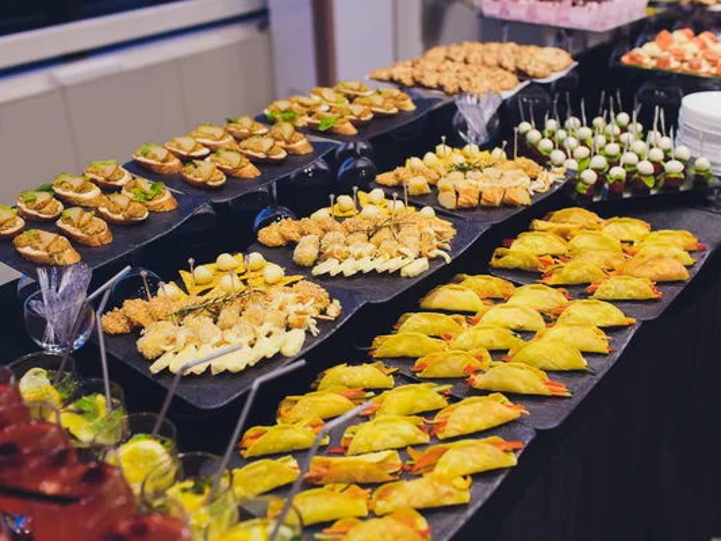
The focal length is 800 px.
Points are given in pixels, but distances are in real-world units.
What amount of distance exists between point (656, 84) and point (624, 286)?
2.06m

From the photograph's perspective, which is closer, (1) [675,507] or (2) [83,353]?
(2) [83,353]

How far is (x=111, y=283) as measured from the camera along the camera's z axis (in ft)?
5.92

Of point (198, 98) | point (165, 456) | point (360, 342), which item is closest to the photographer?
point (165, 456)

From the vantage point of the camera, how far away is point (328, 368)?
7.10 feet

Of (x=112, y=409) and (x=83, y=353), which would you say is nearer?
(x=112, y=409)

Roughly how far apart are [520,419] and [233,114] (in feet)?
17.8

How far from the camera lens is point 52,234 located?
2.44 meters

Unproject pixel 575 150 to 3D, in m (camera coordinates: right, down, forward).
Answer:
(0.86, -0.48, 3.21)

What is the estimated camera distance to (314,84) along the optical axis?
686cm

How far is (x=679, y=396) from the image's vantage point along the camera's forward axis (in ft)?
8.51

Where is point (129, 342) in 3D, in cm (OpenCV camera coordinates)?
(-59, 19, 207)

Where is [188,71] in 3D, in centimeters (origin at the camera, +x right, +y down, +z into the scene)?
(-135, -156, 633)

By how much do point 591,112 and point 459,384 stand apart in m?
2.85

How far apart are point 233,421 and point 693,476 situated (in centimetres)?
175

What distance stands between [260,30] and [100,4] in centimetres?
144

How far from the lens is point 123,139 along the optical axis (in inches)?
236

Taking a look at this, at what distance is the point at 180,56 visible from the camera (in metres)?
6.26

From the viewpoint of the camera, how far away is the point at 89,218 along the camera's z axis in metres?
2.52

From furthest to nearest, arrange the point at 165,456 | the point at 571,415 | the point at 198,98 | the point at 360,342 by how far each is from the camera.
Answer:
the point at 198,98
the point at 360,342
the point at 571,415
the point at 165,456

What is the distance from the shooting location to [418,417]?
1912 millimetres

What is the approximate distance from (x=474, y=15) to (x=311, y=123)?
14.8 feet
